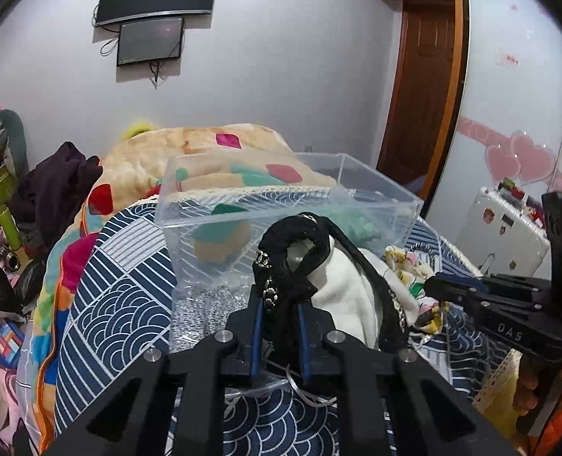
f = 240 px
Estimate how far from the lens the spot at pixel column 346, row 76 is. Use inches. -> 63.7 in
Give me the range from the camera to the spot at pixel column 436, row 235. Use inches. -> 11.8 in
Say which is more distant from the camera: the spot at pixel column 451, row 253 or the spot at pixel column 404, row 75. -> The spot at pixel column 404, row 75
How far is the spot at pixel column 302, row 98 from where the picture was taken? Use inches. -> 62.7 in
